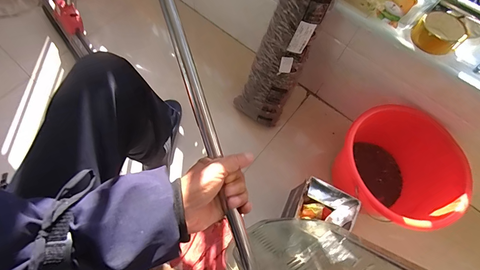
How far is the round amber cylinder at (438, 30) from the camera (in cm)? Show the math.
Endpoints: (410, 33), (468, 33)
Physical size ≈ 12.8 cm
Size in the image = 468 - 410 = 58 px
Focal length ≈ 280 px
Distance from the camera = focal length * physical size / size in the image = 280 * 12.8 / 58 = 61.8 cm
